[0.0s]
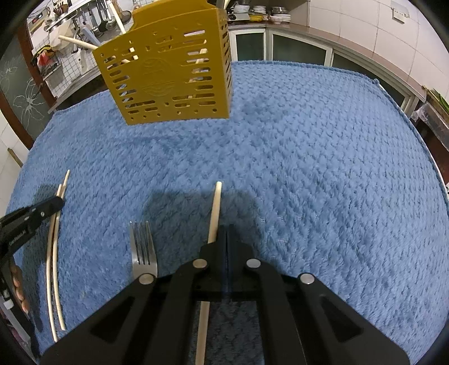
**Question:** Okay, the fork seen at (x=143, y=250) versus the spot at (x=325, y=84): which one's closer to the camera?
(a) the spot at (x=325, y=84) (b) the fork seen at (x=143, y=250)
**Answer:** (b) the fork seen at (x=143, y=250)

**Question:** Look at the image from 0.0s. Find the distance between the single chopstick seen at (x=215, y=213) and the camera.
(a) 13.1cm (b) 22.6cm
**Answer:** (a) 13.1cm

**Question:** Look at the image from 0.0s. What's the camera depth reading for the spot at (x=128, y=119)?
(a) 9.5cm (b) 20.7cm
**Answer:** (b) 20.7cm

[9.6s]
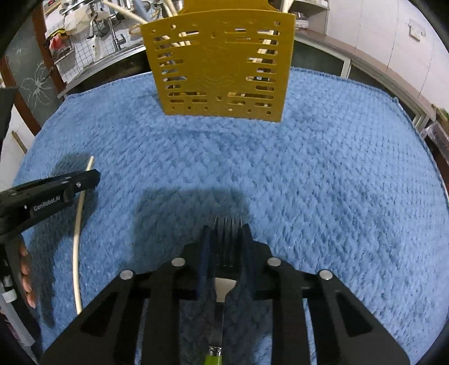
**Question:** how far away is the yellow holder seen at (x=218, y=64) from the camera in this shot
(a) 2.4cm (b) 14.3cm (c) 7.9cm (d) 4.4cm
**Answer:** (b) 14.3cm

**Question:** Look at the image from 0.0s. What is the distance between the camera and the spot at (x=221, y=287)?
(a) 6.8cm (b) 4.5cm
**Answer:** (a) 6.8cm

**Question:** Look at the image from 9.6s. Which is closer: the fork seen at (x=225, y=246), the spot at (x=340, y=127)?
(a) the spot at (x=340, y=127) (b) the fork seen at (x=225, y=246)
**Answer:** (b) the fork seen at (x=225, y=246)

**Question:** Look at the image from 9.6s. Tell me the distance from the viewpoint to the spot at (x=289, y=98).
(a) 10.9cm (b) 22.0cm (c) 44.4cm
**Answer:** (b) 22.0cm

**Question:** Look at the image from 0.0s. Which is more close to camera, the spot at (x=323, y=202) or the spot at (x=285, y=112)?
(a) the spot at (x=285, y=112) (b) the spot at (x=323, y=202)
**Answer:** (b) the spot at (x=323, y=202)

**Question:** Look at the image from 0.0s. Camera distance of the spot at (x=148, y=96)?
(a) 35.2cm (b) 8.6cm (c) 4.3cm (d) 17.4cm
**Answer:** (d) 17.4cm

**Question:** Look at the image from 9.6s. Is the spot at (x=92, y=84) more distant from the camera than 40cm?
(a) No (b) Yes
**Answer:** (b) Yes

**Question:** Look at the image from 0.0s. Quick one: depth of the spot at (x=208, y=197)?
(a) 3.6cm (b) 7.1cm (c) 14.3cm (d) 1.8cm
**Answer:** (c) 14.3cm

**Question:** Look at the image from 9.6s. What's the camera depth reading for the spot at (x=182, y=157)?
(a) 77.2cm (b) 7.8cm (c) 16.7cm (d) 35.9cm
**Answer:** (c) 16.7cm

